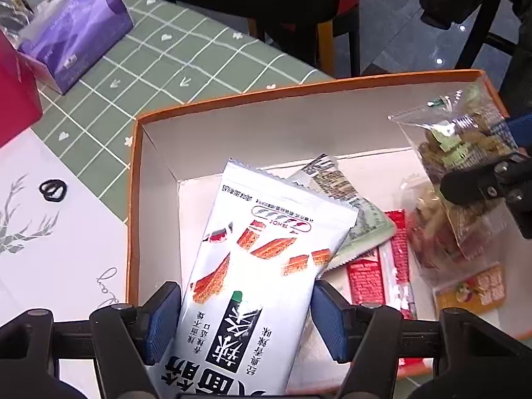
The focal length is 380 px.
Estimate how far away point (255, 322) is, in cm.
14.1
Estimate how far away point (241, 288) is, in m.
0.14
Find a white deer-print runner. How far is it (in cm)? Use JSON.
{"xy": [7, 226], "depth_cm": 39.8}
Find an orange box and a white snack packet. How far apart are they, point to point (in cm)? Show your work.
Orange box: pixel (299, 90), depth ≈ 27.9 cm
White snack packet: pixel (263, 247), depth ≈ 14.9 cm
Offset across the image ≈ 10.5 cm
Depth offset = 27.9 − 14.9 = 13.0 cm
Straight-line distance = √(offset across the image² + depth offset²) = √(10.5² + 13.0²) = 16.7 cm
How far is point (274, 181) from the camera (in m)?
0.16
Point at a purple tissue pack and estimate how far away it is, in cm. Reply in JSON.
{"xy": [79, 26], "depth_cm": 44.3}
